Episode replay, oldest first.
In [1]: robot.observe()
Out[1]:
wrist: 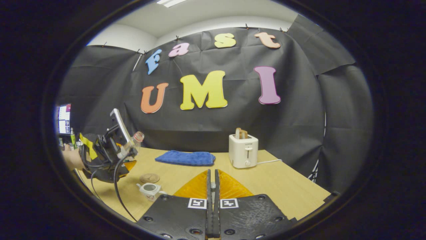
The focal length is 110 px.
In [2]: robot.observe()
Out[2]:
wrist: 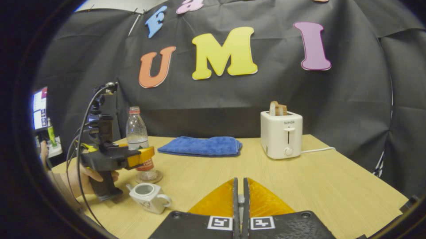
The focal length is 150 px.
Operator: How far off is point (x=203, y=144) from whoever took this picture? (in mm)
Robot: 599
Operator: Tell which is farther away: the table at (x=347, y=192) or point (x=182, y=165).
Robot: point (x=182, y=165)
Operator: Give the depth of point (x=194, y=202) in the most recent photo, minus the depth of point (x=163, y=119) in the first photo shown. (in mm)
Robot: -519
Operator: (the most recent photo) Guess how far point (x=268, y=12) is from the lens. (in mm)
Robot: 506
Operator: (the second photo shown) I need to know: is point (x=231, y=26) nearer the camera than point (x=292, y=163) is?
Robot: no
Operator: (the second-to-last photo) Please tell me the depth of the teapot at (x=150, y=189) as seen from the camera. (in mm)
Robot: 209
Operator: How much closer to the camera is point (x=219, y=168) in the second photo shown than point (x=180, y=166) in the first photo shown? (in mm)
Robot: 81
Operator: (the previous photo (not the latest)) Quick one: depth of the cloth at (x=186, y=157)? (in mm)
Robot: 575
